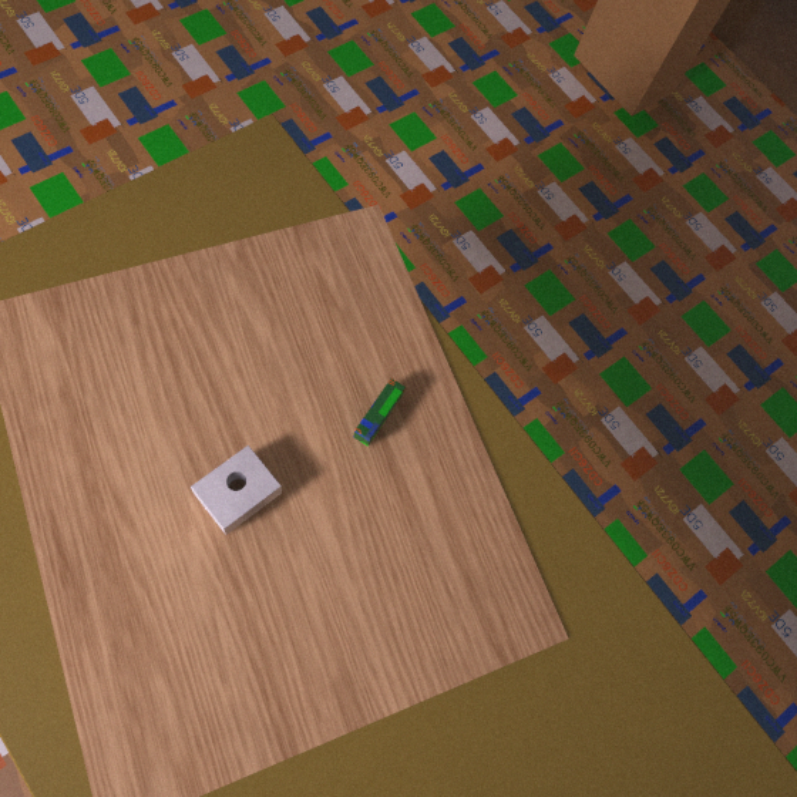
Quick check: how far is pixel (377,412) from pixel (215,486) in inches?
6.8
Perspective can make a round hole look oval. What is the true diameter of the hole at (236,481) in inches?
0.7
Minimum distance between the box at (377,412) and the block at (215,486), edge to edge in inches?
3.6
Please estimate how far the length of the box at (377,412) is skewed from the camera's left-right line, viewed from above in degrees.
58
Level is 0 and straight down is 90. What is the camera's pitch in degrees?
67
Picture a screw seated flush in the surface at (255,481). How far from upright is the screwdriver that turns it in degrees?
0
